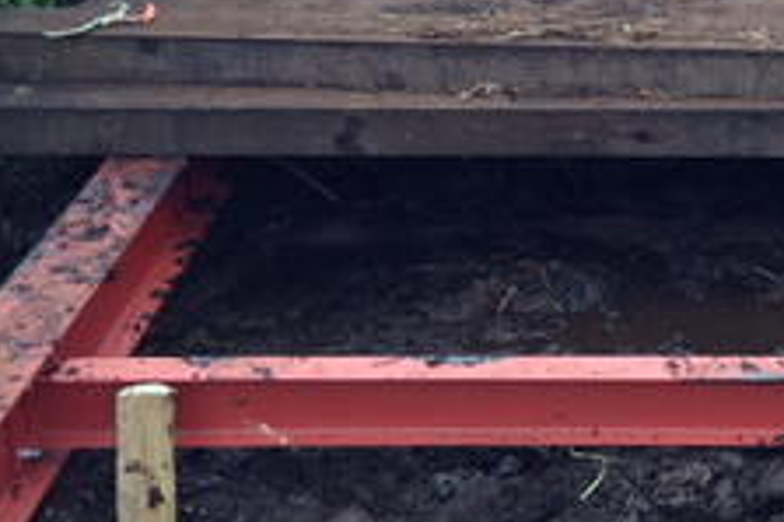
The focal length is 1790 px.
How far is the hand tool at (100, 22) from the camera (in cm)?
472.3
